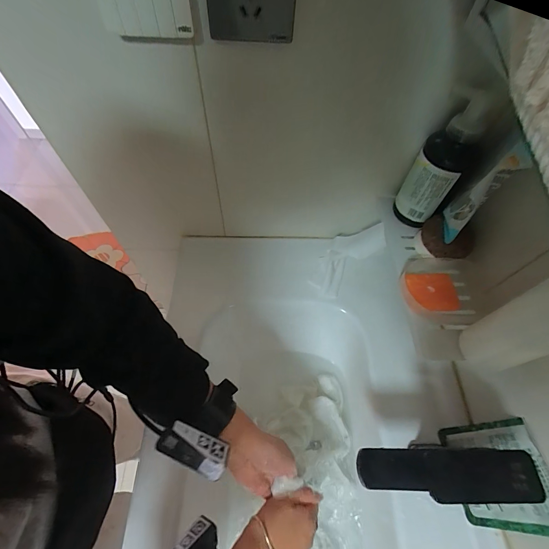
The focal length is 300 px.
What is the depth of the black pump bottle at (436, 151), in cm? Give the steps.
Edge pixels: (482, 90), (405, 224)
Actual size ~ 21.8 cm
Apparent size = sqrt((482 - 405)**2 + (224 - 90)**2) = 155 px
Depth = focal length * actual size / apparent size = 300 * 21.8 / 155 = 42.2 cm
